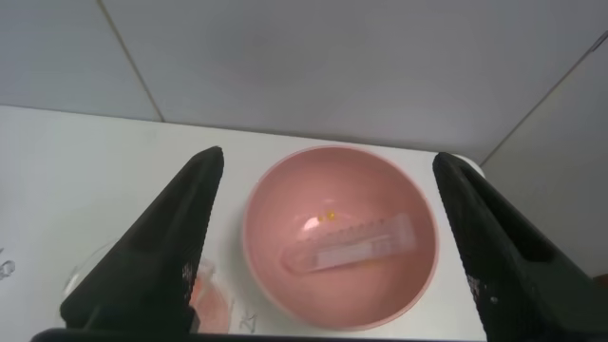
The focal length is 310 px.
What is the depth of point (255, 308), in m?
0.27
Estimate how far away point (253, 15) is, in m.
0.25
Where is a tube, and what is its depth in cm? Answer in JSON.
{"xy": [351, 249], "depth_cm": 29.0}
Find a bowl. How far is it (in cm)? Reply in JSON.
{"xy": [275, 180], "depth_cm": 26.5}
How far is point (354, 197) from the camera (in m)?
0.30
